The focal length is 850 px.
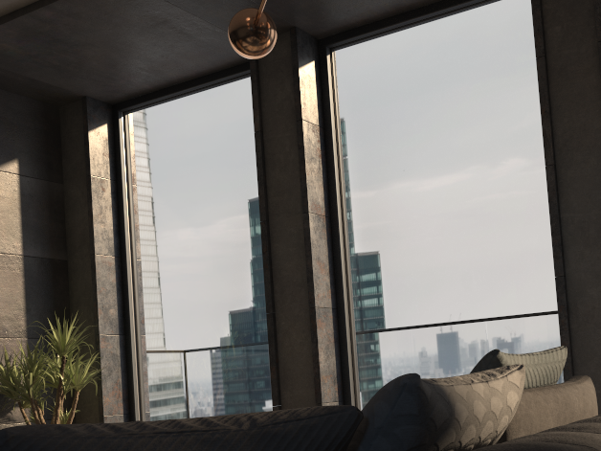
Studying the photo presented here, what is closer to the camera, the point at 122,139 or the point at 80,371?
the point at 80,371

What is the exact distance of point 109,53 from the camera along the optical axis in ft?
19.3

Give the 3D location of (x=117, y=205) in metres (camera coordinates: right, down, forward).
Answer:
(-1.41, -0.14, 6.70)

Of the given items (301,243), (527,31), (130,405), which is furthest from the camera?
(130,405)

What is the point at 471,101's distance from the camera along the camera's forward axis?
5178mm

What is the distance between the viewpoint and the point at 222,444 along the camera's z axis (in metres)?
1.19

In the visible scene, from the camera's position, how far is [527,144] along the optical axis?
4.94 meters

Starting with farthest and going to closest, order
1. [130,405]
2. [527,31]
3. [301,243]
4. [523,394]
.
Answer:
[130,405], [301,243], [527,31], [523,394]

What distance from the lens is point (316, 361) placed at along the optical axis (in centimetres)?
522

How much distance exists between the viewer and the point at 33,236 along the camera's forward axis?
6399 mm

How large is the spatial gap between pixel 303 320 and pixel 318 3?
193cm

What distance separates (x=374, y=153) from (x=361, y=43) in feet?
2.42

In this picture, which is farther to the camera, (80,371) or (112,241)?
(112,241)

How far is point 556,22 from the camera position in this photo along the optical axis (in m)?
4.66

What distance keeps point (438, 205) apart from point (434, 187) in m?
0.12

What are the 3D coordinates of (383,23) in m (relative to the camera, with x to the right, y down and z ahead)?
(0.53, -1.27, 5.55)

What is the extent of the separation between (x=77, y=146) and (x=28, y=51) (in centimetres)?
104

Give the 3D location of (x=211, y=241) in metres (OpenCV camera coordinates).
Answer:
(-0.64, 0.12, 6.19)

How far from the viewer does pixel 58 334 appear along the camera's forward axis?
555cm

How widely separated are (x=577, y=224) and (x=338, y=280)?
166cm

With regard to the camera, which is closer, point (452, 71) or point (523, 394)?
point (523, 394)

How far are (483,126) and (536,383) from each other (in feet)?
10.5

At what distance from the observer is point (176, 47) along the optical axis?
5.84 metres
